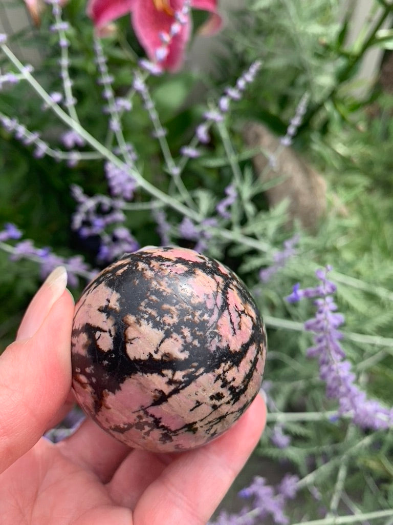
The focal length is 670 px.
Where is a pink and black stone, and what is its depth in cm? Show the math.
Position in the image: (166, 349)
Opposite edges: (158, 451), (174, 248)
Apparent span = √((174 − 158)² + (451 − 248)²) = 204 px
Actual span ≈ 5.2 cm
Depth = focal length × actual span / apparent span = 670 × 5.2 / 204 = 17.1 cm
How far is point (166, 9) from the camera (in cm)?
23.6
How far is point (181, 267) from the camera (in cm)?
17.7
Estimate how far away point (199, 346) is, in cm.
16.9
